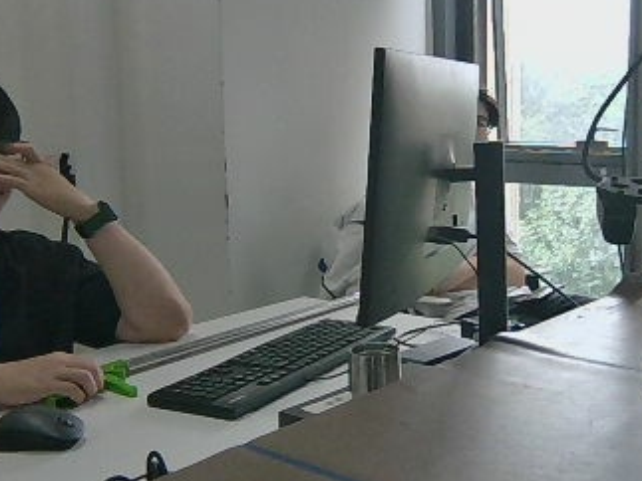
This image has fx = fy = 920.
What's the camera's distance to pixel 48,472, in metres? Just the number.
1.019
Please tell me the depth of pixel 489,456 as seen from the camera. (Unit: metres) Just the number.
0.755
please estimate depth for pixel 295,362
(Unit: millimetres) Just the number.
1332
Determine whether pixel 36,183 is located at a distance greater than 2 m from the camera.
No.
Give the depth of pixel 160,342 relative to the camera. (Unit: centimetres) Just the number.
154.0
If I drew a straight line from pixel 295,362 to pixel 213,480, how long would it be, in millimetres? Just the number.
598
